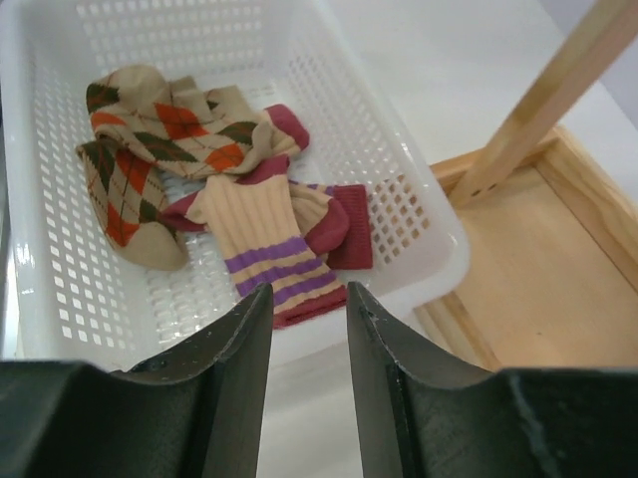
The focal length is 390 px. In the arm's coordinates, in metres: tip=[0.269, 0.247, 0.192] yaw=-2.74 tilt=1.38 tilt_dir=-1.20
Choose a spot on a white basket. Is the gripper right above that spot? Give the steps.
White basket: at (429, 264)
Going straight down, the gripper lands at: (287, 343)
Error right in the image ≈ 0.103 m
Error up in the image ≈ 0.069 m
Image right, in the arm's axes = (cos(yaw), sin(yaw)) = (cos(-2.74), sin(-2.74)) = (-0.920, -0.391)
Image up, in the arm's axes = (-sin(yaw), cos(yaw)) = (0.391, -0.920)
Move = error right * image right + error up * image up = 0.103 * (-0.920, -0.391) + 0.069 * (0.391, -0.920) = (-0.068, -0.104) m
New position = tip + move = (0.269, 0.247) + (-0.068, -0.104) = (0.201, 0.143) m
Distance to move = sqrt((-0.068)^2 + (-0.104)^2) = 0.124 m
Lined up (within 0.02 m)? 0.124 >= 0.02, so no
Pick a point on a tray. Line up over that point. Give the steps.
Tray: at (528, 279)
Going straight down, the gripper lands at: (287, 343)
Error right in the image ≈ 0.237 m
Error up in the image ≈ 0.094 m
Image right, in the arm's axes = (cos(yaw), sin(yaw)) = (cos(-2.74), sin(-2.74)) = (-0.920, -0.391)
Image up, in the arm's axes = (-sin(yaw), cos(yaw)) = (0.391, -0.920)
Move = error right * image right + error up * image up = 0.237 * (-0.920, -0.391) + 0.094 * (0.391, -0.920) = (-0.181, -0.179) m
New position = tip + move = (0.269, 0.247) + (-0.181, -0.179) = (0.088, 0.068) m
Distance to move = sqrt((-0.181)^2 + (-0.179)^2) = 0.255 m
Lined up to begin with (within 0.02 m)? 0.255 >= 0.02, so no
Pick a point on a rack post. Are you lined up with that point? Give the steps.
Rack post: at (543, 100)
Going straight down, the gripper lands at: (287, 343)
Error right in the image ≈ 0.166 m
Error up in the image ≈ 0.163 m
Image right, in the arm's axes = (cos(yaw), sin(yaw)) = (cos(-2.74), sin(-2.74)) = (-0.920, -0.391)
Image up, in the arm's axes = (-sin(yaw), cos(yaw)) = (0.391, -0.920)
Move = error right * image right + error up * image up = 0.166 * (-0.920, -0.391) + 0.163 * (0.391, -0.920) = (-0.089, -0.215) m
New position = tip + move = (0.269, 0.247) + (-0.089, -0.215) = (0.180, 0.032) m
Distance to move = sqrt((-0.089)^2 + (-0.215)^2) = 0.233 m
Lined up (within 0.02 m)? 0.233 >= 0.02, so no
